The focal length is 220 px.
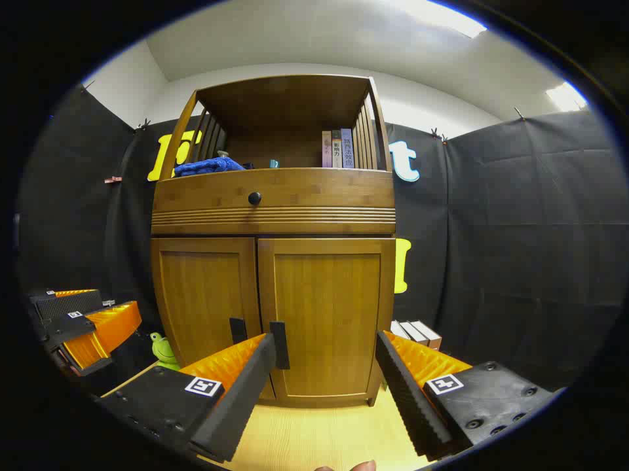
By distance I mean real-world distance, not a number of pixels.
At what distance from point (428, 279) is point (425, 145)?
2.854ft

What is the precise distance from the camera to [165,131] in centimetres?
77.4

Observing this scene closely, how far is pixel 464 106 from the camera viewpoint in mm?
1075

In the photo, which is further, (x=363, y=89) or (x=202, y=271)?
(x=363, y=89)

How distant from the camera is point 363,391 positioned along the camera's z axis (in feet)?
1.220

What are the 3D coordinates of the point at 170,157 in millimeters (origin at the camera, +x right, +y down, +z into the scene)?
(-390, -238, 431)

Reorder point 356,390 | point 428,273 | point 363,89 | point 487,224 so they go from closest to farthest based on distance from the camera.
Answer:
1. point 356,390
2. point 363,89
3. point 487,224
4. point 428,273

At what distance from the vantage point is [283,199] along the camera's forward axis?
391 millimetres

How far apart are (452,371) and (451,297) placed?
1093 millimetres

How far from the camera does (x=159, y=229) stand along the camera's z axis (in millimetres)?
394

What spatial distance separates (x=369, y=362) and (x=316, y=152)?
0.823 meters

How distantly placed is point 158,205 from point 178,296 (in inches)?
9.58

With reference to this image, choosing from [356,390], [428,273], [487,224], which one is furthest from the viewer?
[428,273]

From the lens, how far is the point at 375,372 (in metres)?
0.373

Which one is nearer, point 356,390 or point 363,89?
point 356,390

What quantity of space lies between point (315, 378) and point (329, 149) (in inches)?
30.08

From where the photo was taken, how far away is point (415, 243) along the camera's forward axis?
0.969 metres

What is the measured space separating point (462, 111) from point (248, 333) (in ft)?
6.664

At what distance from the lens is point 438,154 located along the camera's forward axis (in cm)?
99.8

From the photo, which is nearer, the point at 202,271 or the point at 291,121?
the point at 202,271

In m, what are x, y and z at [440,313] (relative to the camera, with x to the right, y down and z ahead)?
(0.704, 0.496, 0.947)

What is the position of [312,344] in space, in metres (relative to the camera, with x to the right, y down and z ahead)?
(-0.006, 0.255, 0.380)

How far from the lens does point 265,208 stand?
0.390 m
